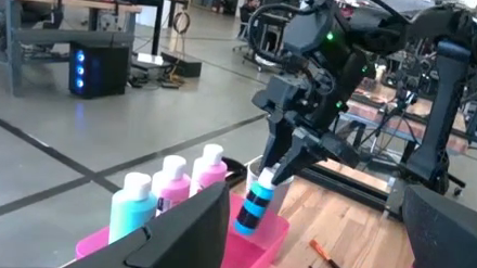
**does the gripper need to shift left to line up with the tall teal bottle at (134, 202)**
Yep.

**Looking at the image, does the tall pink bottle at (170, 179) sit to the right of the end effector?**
Nope.

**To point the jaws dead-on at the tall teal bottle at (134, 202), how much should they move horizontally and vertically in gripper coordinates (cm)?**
Left: 18.0 centimeters and down: 13.9 centimeters.

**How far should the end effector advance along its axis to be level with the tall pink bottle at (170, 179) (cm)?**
31.1 centimeters.

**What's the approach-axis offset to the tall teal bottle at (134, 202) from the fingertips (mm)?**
250 millimeters.

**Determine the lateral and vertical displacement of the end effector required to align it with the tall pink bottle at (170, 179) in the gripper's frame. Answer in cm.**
Left: 15.8 centimeters and down: 14.0 centimeters.

